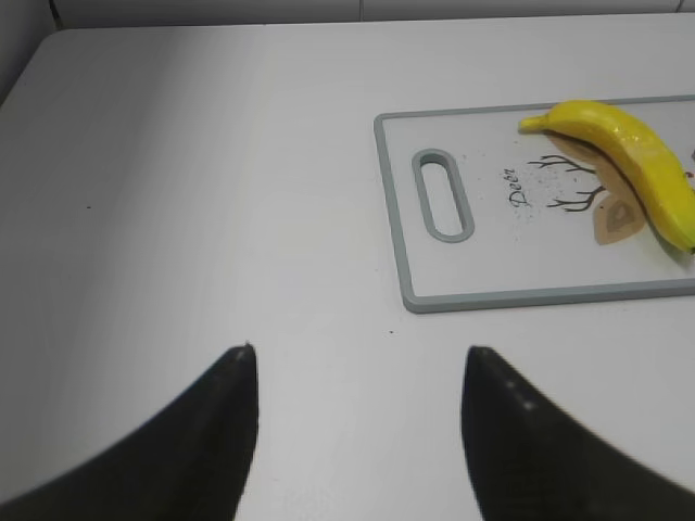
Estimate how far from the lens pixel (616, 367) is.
14.3 inches

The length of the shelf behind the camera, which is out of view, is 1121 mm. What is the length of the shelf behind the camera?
1121 mm

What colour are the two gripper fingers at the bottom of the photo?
The gripper fingers are black.

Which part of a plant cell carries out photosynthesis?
The chloroplast

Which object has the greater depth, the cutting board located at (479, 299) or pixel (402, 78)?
pixel (402, 78)

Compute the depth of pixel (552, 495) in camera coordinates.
2.8 inches

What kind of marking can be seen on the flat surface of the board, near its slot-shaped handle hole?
It has a printed picture with dark branching lines, brown shapes and some lettering.

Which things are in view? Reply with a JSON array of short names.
["banana", "cutting board", "table", "gripper fingers"]

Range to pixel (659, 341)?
14.8 inches

